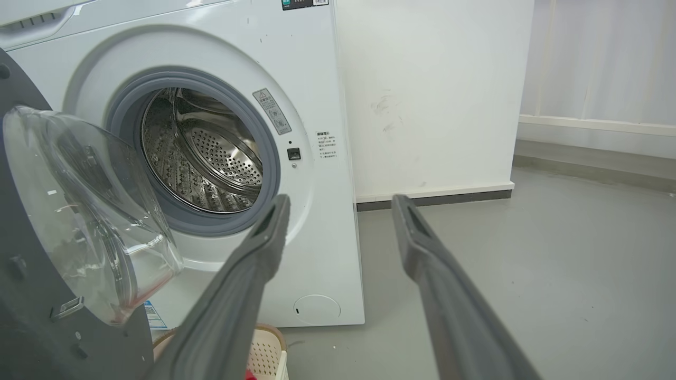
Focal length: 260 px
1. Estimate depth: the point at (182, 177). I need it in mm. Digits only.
792
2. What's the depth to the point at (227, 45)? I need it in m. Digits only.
0.407
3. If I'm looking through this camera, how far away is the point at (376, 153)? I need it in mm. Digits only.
1089
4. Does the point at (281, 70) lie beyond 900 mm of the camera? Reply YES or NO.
NO.
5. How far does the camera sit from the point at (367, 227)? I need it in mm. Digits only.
1083
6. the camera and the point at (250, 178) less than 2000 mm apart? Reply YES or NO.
YES.
